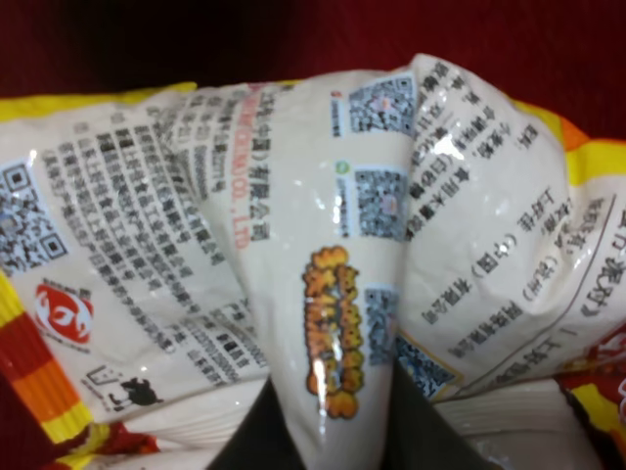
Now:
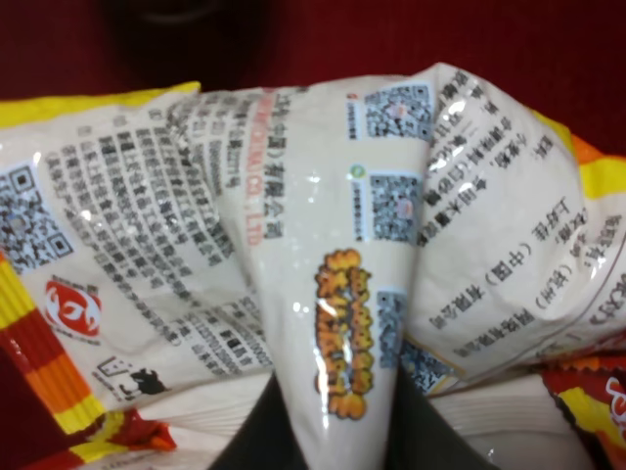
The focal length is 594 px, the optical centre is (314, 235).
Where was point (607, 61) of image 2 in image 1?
out of view
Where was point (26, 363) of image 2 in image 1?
moved
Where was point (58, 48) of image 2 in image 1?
out of view
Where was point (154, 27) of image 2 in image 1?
out of view
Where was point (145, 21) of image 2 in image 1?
out of view
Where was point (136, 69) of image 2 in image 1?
[76, 17]
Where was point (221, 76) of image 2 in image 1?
[203, 45]
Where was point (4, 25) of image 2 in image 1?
out of view
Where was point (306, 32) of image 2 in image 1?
out of view
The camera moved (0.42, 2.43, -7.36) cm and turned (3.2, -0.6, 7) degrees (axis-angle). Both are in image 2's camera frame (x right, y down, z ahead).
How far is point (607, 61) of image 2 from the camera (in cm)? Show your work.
In image 1: out of view, so can't triangulate
Depth ~ 21.2 cm
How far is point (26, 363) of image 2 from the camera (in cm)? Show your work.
In image 1: it moved, so can't triangulate
Depth ~ 10.5 cm
